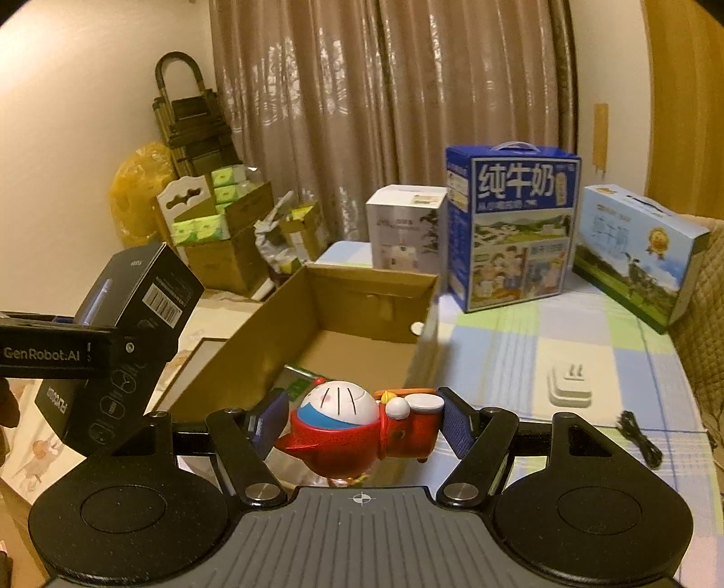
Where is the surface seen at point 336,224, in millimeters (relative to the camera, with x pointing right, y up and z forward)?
(-117, 455, 1701)

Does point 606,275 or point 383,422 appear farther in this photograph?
point 606,275

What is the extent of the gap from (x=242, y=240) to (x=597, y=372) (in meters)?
1.146

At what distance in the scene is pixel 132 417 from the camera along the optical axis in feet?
0.438

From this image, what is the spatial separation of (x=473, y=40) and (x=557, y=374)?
4.563 ft

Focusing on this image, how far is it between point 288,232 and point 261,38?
1.173 meters

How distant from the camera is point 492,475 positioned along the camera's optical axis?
0.061 meters

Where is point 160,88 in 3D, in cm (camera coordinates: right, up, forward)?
(-101.3, 113.9, 121.4)

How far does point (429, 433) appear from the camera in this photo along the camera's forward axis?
0.119m

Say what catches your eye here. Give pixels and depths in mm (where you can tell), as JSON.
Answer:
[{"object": "green packet", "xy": [301, 385]}, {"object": "black box", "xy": [131, 317], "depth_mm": 146}, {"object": "white box", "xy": [405, 231], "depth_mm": 570}, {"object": "checked tablecloth", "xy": [512, 358], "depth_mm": 476}, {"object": "white charger", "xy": [568, 385], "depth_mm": 381}, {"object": "light blue gift box", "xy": [638, 253], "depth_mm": 457}]

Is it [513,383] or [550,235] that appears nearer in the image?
[513,383]

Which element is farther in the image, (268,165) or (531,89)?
(268,165)

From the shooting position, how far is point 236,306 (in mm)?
1147

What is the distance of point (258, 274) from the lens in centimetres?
129.3

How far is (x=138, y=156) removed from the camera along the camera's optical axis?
113.4 centimetres

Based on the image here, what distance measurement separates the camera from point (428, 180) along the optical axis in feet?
4.785

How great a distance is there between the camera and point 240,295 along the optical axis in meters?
1.222

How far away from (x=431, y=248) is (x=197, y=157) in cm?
147.2
